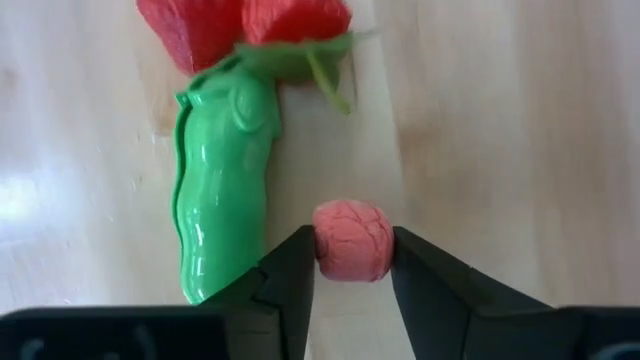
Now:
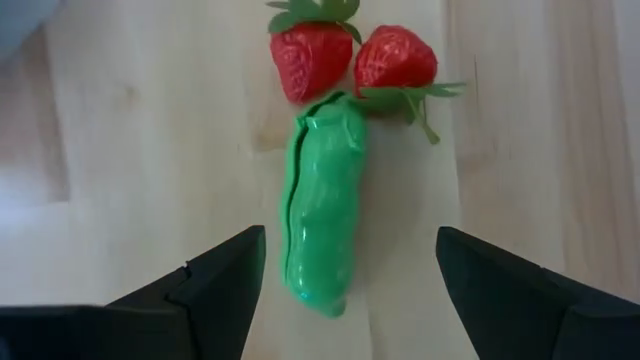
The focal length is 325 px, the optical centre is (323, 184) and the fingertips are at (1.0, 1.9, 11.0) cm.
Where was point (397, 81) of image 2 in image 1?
[291, 35]
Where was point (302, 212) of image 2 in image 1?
[193, 208]
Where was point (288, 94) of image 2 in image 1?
[177, 62]
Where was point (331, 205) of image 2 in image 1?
[225, 199]
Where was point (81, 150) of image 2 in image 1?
out of view
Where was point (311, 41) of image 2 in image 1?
out of view
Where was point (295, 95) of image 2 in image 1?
[184, 63]
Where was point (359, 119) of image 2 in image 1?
[258, 88]
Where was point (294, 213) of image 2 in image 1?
[183, 209]
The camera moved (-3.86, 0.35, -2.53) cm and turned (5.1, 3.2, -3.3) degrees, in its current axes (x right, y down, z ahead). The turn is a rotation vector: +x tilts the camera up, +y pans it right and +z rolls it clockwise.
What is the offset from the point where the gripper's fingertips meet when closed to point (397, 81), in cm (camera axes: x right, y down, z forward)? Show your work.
In image 1: (291, 35)
Lens distortion: small
With the camera's turn undone = (291, 35) rotated by (-5.1, -3.2, 3.3) degrees = (282, 66)
Shift in x = 282 − 397 = -115 px
Pixels from centre = 282 − 323 = -41 px
Depth = (focal length × move right − pixels from centre × move ahead) / shift = (325 × (-3.86) − (-41) × (-2.53)) / (-115) = (-1254.5 − 103.73) / (-115) = -1358.23 / (-115) = 11.8 cm
Right of the camera = (x − centre x) × depth / focal length = (397 − 323) × 11.8 / 325 = 2.7 cm
Down from the camera = (y − centre y) × depth / focal length = (81 − 184) × 11.8 / 325 = -3.7 cm
From the fingertips = (right, down, depth) − fingertips = (2.7, -3.7, 11.8) − (1.0, 1.9, 11.0) = (1.7, -5.6, 0.8) cm
Between the fingers? no
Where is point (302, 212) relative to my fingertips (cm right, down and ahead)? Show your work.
In image 1: (193, 208)
Lens distortion: small
With the camera's turn undone = (193, 208) rotated by (-5.1, -3.2, 3.3) degrees = (168, 230)
Shift in x = 168 − 302 = -134 px
Pixels from centre = 168 − 323 = -155 px
Depth = (focal length × move right − pixels from centre × move ahead) / shift = (325 × (-3.86) − (-155) × (-2.53)) / (-134) = (-1254.5 − 392.15) / (-134) = -1646.65 / (-134) = 12.3 cm
Right of the camera = (x − centre x) × depth / focal length = (302 − 323) × 12.3 / 325 = -0.8 cm
Down from the camera = (y − centre y) × depth / focal length = (212 − 184) × 12.3 / 325 = 1.1 cm
From the fingertips = (right, down, depth) − fingertips = (-0.8, 1.1, 12.3) − (1.0, 1.9, 11.0) = (-1.8, -0.8, 1.3) cm
Between the fingers? maybe
